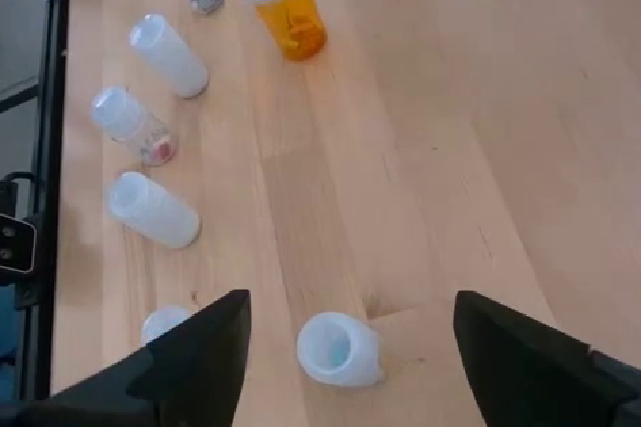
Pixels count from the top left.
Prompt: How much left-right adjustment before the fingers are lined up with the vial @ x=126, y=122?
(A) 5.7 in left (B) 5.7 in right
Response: A

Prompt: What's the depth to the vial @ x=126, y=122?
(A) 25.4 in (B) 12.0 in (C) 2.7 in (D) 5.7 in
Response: B

